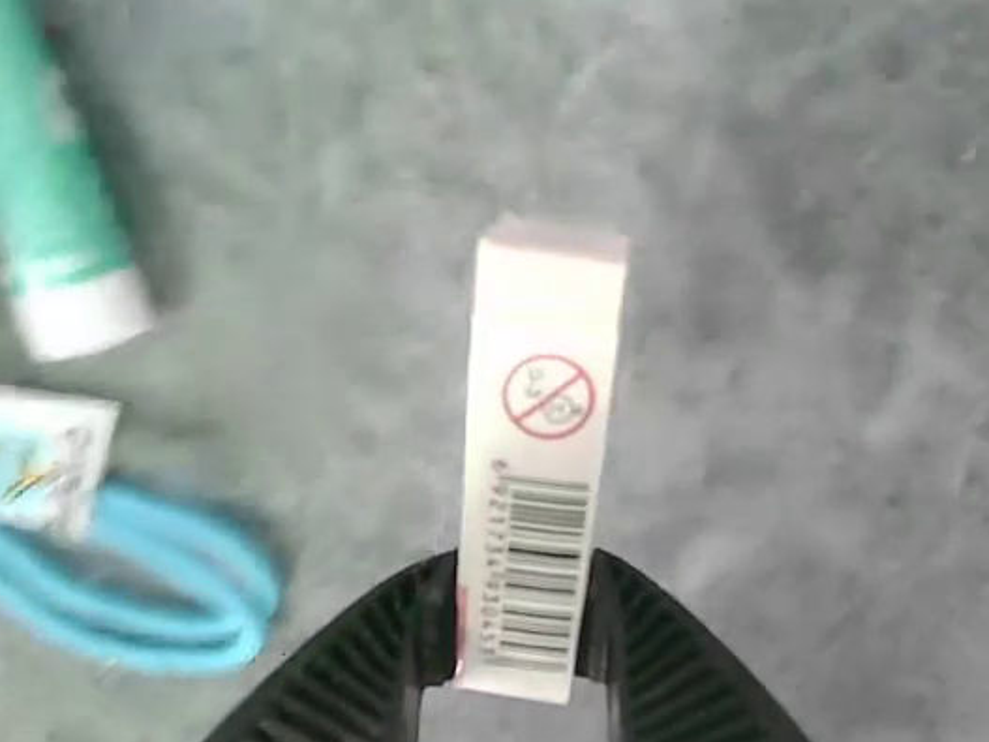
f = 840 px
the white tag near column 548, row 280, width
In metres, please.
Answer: 0.017 metres
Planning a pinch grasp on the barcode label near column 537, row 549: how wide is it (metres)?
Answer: 0.012 metres
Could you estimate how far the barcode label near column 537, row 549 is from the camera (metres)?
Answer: 0.112 metres
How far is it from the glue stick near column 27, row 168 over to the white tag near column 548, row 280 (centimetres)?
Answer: 10.6 centimetres
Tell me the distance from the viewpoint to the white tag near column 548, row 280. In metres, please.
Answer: 0.093 metres
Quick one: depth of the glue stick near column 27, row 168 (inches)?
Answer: 5.6 inches
